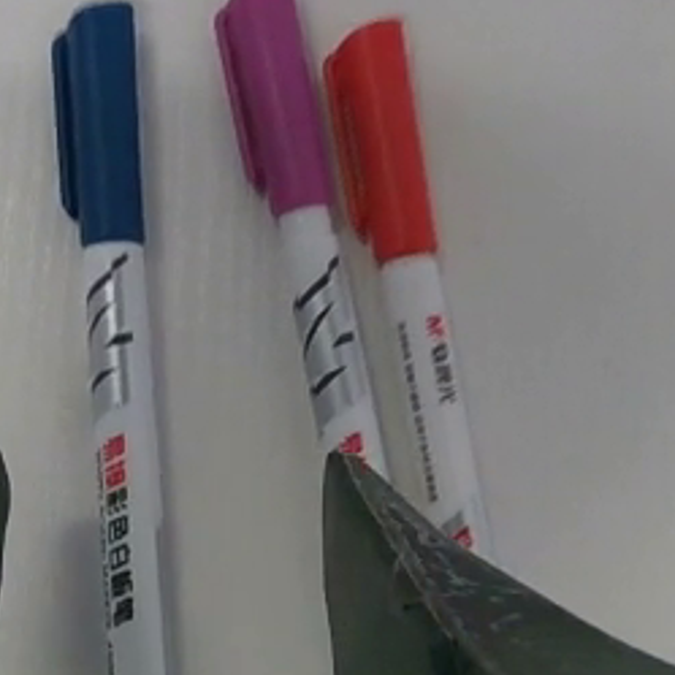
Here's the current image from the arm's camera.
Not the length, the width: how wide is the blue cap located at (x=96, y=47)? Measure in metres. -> Somewhere near 0.014 metres.
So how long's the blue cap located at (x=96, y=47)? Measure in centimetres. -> Maybe 3.9 centimetres.
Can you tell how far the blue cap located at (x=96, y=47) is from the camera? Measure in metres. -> 0.177 metres.
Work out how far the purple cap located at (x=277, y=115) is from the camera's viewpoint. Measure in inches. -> The purple cap located at (x=277, y=115) sits about 7.0 inches away.
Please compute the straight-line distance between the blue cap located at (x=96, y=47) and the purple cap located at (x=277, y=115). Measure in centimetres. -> Best guess: 3.2 centimetres.
